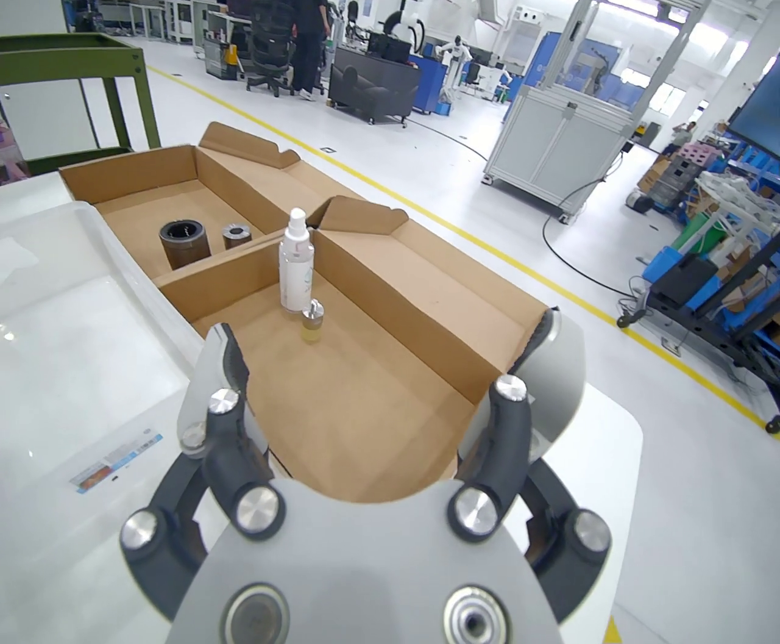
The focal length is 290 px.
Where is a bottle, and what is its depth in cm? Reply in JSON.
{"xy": [294, 268], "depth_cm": 34.1}
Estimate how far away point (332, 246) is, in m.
0.418
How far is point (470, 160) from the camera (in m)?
3.469
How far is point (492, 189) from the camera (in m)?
2.863
